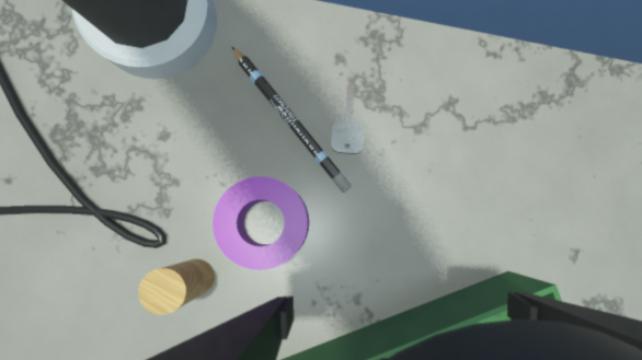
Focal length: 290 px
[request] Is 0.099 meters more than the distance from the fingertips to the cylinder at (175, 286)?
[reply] No.
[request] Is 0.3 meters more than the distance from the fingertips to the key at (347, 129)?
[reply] Yes.
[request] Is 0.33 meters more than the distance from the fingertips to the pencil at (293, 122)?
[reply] Yes.
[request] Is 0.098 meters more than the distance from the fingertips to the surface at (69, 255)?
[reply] No.
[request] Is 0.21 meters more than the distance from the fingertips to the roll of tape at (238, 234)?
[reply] Yes.
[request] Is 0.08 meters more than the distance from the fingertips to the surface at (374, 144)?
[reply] No.
